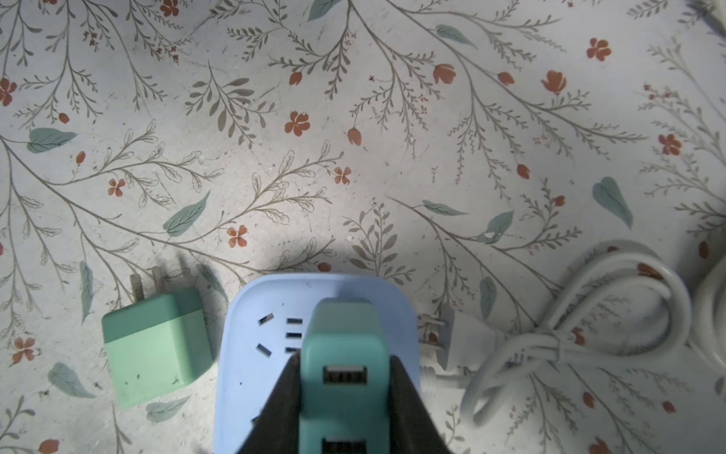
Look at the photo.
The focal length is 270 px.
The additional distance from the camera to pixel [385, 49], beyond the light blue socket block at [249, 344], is 0.06 meters.
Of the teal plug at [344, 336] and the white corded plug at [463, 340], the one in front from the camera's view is the teal plug.
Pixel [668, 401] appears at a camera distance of 0.17 meters.
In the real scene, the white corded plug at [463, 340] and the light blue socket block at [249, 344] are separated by 0.11 meters, point to point.
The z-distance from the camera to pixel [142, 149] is 0.17 meters.
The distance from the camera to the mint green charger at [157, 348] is 0.13 meters.
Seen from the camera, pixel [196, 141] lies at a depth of 0.17 meters.
